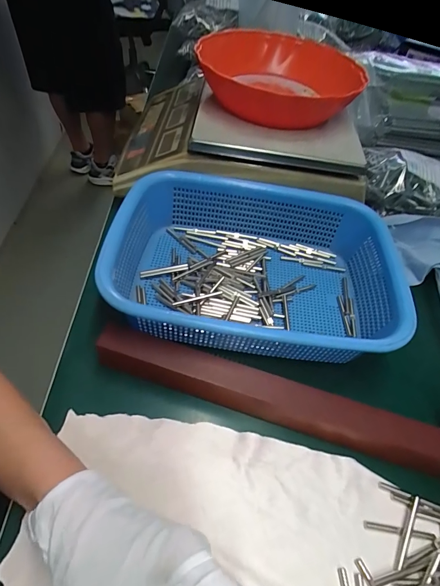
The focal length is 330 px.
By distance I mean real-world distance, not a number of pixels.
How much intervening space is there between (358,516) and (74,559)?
20.5cm

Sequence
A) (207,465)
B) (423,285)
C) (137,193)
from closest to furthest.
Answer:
(207,465), (137,193), (423,285)

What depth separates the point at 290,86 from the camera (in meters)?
0.455

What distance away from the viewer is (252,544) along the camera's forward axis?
0.239 metres

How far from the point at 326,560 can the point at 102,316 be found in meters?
0.260

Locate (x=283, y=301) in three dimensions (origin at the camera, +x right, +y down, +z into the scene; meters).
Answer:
(0.072, 0.009, 0.371)

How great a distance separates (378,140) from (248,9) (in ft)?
1.068

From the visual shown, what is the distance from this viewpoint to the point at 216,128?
396 mm

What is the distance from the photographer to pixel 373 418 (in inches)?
10.57

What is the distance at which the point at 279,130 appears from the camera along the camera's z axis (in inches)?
15.92

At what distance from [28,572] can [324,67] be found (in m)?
0.592

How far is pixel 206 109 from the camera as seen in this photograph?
40.0 cm

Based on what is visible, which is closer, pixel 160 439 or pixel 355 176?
pixel 160 439

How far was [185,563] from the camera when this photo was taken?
155 millimetres

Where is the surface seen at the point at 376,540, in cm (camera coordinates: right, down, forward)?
(11.7, 18.5, 24.7)

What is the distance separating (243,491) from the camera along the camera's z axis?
0.257m

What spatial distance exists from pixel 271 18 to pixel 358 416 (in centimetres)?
59.7

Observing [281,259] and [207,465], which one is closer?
[207,465]

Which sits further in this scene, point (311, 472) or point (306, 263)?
point (306, 263)

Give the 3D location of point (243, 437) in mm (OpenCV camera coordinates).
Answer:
(20, 123, 280)

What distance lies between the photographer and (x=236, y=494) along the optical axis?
25.6cm

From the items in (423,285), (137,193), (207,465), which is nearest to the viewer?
(207,465)

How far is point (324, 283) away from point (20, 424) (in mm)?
330
